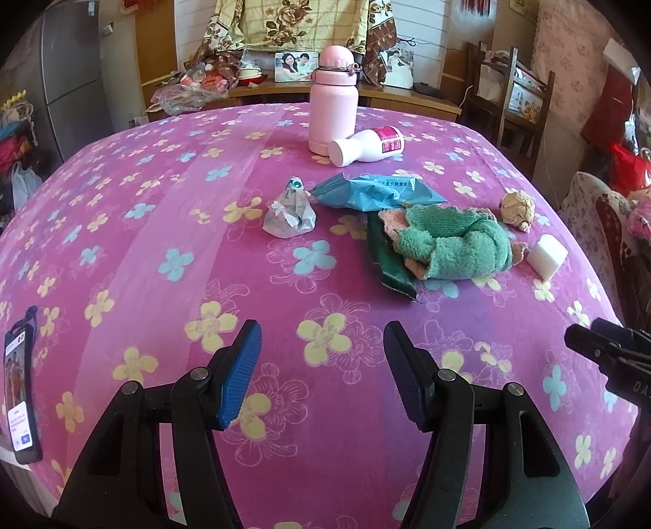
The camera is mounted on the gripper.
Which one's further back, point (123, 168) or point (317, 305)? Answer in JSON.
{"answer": "point (123, 168)"}
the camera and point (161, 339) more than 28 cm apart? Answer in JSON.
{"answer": false}
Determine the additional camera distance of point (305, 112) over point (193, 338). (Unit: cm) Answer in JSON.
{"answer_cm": 37}
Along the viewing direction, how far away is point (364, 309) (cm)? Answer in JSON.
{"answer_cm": 18}
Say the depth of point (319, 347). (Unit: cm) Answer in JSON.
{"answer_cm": 16}
